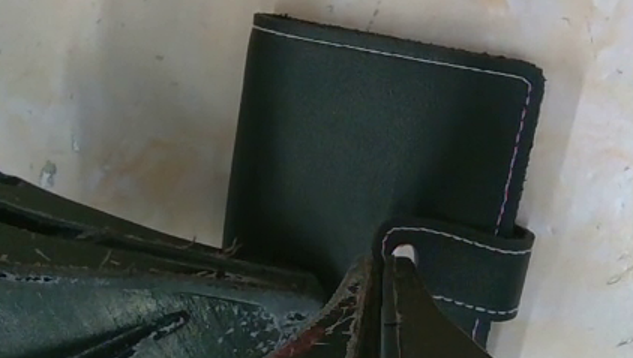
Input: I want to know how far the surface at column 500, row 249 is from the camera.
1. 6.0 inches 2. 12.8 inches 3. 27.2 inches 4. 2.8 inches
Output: 1
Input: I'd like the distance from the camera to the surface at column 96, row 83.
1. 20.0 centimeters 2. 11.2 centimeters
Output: 1
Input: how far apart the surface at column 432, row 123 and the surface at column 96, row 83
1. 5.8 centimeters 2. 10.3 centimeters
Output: 2
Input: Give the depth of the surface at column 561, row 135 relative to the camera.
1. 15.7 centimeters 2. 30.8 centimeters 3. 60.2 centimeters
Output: 1
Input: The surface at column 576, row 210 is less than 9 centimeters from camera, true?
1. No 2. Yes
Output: 1
